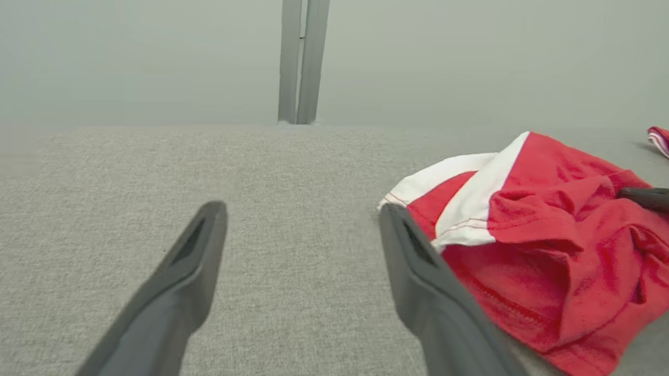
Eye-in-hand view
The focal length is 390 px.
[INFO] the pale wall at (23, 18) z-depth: 55.9 centimeters
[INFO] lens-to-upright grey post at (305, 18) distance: 67.3 centimeters
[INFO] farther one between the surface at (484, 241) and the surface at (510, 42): the surface at (510, 42)
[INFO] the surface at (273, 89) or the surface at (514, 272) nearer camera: the surface at (514, 272)
